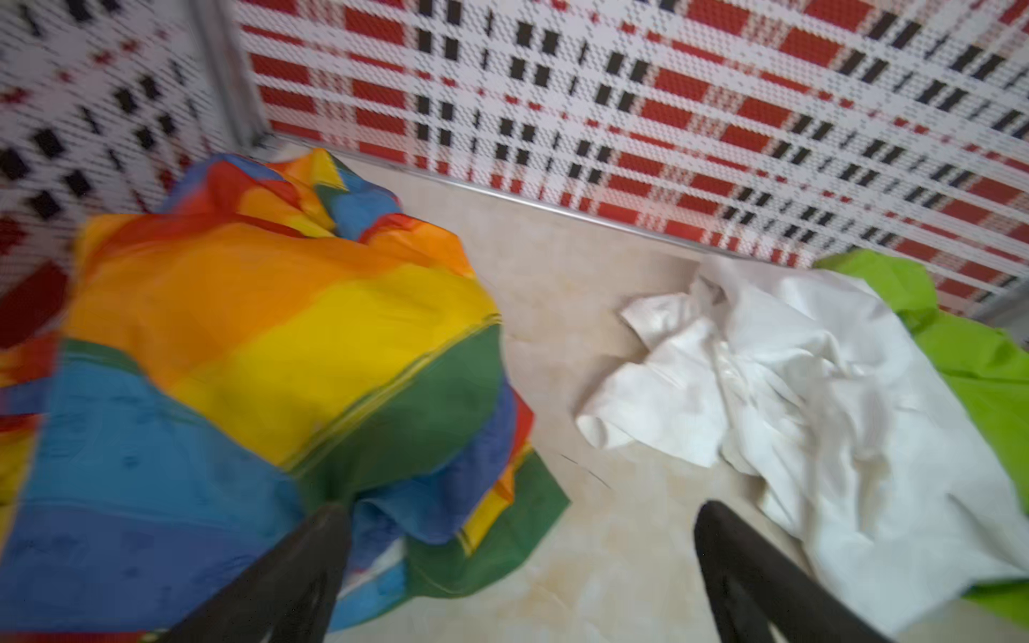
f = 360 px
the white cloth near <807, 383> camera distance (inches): 12.2
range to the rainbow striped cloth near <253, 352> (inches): 6.4
